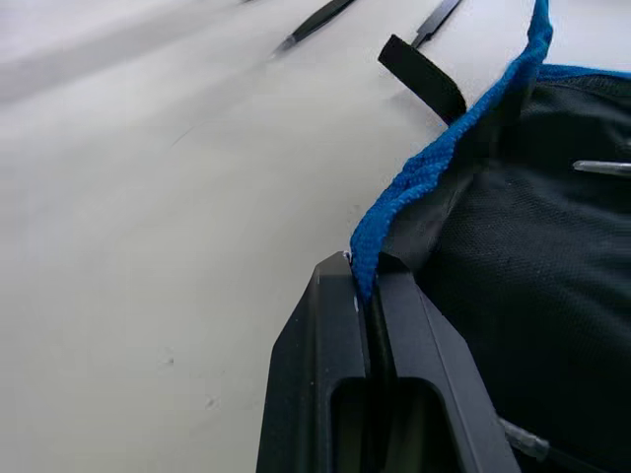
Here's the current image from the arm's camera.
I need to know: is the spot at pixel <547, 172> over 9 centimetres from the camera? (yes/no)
yes
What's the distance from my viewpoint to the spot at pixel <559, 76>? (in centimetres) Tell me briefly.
The depth of the spot at pixel <559, 76> is 18.4 centimetres.
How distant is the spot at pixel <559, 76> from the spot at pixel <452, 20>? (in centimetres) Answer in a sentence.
The Euclidean distance from the spot at pixel <452, 20> to the spot at pixel <559, 76> measures 12.0 centimetres.
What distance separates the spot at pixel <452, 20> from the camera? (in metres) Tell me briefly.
The spot at pixel <452, 20> sits 0.274 metres from the camera.
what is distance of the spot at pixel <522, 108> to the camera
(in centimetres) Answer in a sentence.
Seen from the camera, the spot at pixel <522, 108> lies at a depth of 16.0 centimetres.
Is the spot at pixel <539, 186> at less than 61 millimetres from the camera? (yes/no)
no
